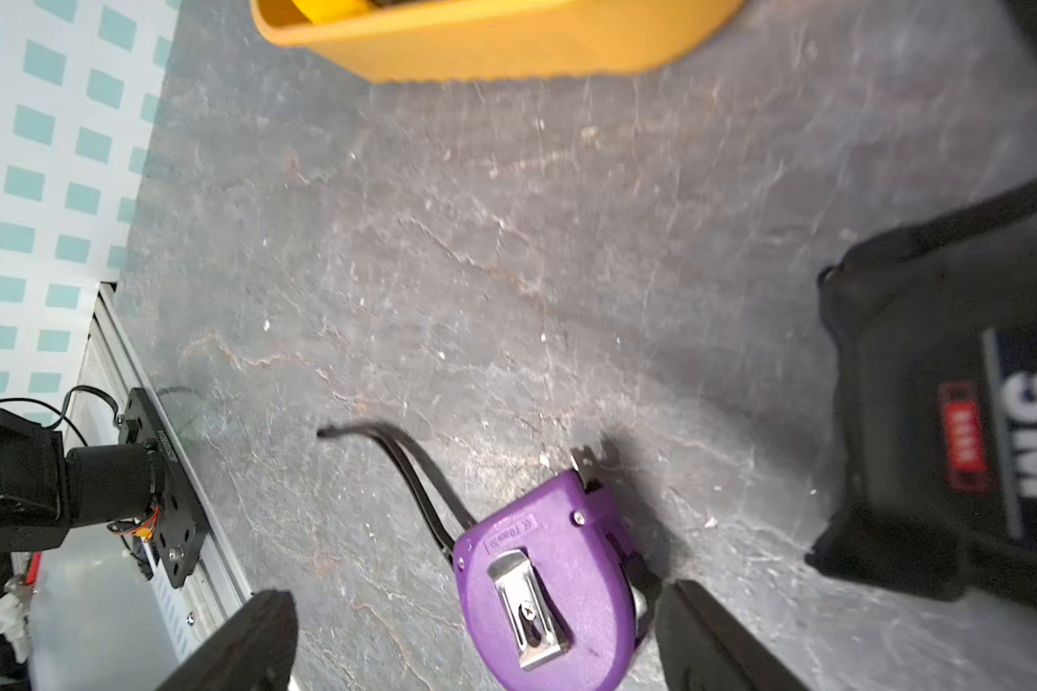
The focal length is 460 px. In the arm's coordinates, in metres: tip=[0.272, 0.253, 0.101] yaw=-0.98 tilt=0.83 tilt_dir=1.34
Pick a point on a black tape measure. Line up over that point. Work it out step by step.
Black tape measure: at (994, 450)
Spot straight below the gripper: (604, 549)
Error right in the picture ≈ 0.086 m
Error up in the picture ≈ 0.035 m
Picture right, in the arm's axes = (cos(yaw), sin(yaw)) = (cos(-0.98), sin(-0.98)) = (0.557, -0.830)
Picture up, in the arm's axes = (-sin(yaw), cos(yaw)) = (0.830, 0.557)
Move = error right × picture right + error up × picture up = 0.086 × (0.557, -0.830) + 0.035 × (0.830, 0.557) = (0.077, -0.052) m
Goal = tip + move = (0.272, 0.253) + (0.077, -0.052) = (0.349, 0.201) m
Length of the move = √(0.077² + (-0.052)²) = 0.093 m
Lined up to begin with (within 0.02 m)? 0.093 ≥ 0.02, so no
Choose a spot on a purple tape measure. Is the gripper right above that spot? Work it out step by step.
Purple tape measure: at (547, 606)
Spot straight below the gripper: (604, 549)
Error right in the picture ≈ -0.018 m
Error up in the picture ≈ -0.020 m
Picture right, in the arm's axes = (cos(yaw), sin(yaw)) = (cos(-0.98), sin(-0.98)) = (0.557, -0.830)
Picture up, in the arm's axes = (-sin(yaw), cos(yaw)) = (0.830, 0.557)
Move = error right × picture right + error up × picture up = -0.018 × (0.557, -0.830) + (-0.020) × (0.830, 0.557) = (-0.027, 0.004) m
Goal = tip + move = (0.272, 0.253) + (-0.027, 0.004) = (0.245, 0.257) m
Length of the move = √((-0.027)² + 0.004²) = 0.027 m
Lined up (within 0.02 m)? 0.027 ≥ 0.02, so no
